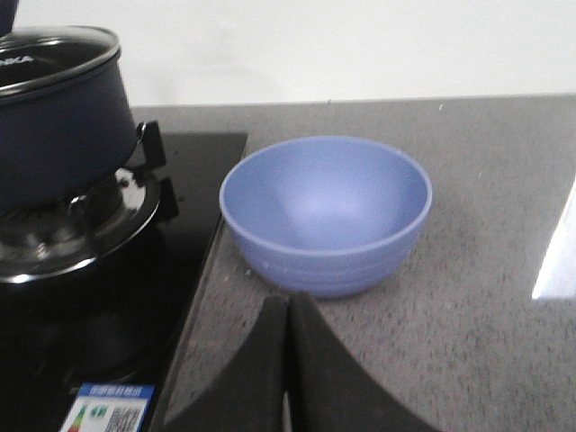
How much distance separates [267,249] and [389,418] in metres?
0.204

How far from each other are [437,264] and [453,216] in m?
0.069

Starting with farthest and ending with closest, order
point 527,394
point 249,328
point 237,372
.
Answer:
point 249,328, point 527,394, point 237,372

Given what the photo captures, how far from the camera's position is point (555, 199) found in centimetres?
41.2

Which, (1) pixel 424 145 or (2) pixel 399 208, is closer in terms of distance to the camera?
(2) pixel 399 208

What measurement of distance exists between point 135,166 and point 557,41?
1.756ft

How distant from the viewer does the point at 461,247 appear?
0.364m

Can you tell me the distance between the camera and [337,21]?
1.841 feet

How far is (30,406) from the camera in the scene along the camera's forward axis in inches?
10.31

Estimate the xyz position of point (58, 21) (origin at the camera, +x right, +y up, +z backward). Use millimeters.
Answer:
(-304, 242, -579)

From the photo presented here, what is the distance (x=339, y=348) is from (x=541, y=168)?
17.80 inches

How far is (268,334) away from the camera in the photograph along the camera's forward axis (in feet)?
0.297

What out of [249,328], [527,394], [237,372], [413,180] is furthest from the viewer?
[413,180]

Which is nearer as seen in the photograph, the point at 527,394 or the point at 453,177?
the point at 527,394

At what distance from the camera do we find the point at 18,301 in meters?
0.333

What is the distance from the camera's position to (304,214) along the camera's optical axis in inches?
15.12

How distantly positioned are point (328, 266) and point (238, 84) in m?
0.421

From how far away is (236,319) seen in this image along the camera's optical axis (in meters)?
0.314

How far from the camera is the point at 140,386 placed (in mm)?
269

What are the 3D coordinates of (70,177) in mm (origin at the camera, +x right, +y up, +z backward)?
(-163, 21, -328)

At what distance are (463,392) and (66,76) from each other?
32.1 cm

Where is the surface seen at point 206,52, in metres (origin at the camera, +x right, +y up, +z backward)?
(-0.114, 0.206, -0.592)

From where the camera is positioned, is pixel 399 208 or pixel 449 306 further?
pixel 399 208
